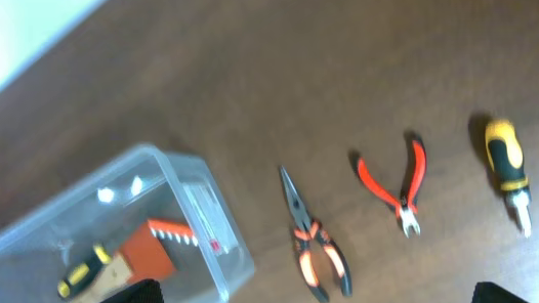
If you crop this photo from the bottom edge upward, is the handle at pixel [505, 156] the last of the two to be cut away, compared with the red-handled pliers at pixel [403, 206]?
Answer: yes
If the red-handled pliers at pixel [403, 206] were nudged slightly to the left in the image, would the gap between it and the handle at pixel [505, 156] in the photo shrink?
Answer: no
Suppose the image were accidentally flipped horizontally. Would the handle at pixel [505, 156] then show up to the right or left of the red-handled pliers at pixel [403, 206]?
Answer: left
